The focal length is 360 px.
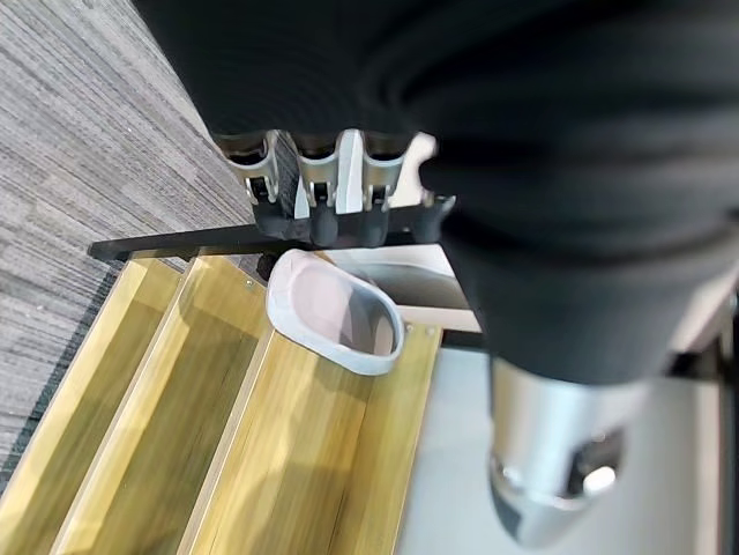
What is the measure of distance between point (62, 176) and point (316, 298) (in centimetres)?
48.2

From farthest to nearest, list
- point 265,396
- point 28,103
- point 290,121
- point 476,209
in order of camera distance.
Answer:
point 28,103 → point 265,396 → point 290,121 → point 476,209

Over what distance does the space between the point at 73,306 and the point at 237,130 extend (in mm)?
632

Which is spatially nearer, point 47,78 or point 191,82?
point 191,82

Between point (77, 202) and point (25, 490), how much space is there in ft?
1.306

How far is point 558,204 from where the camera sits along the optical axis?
4.3 centimetres

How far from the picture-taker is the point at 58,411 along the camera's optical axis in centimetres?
47.1

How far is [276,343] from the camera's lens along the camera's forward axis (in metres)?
0.331

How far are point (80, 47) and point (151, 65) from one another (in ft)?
0.337

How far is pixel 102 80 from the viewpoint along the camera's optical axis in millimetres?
549

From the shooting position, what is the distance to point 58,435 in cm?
47.1

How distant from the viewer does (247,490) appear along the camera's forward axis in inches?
12.54

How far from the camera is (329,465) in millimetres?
407

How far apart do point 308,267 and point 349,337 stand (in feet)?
0.305

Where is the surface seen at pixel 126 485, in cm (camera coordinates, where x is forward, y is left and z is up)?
(38.7, 26.8, -20.1)

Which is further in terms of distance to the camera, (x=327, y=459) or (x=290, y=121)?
(x=327, y=459)

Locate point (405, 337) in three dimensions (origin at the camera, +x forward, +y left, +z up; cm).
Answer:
(46.9, -4.0, -5.0)

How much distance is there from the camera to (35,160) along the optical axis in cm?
49.5

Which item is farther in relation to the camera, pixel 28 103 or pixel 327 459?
pixel 28 103

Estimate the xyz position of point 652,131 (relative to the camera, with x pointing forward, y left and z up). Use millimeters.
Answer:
(38, -30, 18)

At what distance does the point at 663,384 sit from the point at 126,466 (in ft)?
1.805

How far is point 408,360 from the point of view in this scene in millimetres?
456

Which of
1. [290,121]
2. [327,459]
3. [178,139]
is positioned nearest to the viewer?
[290,121]
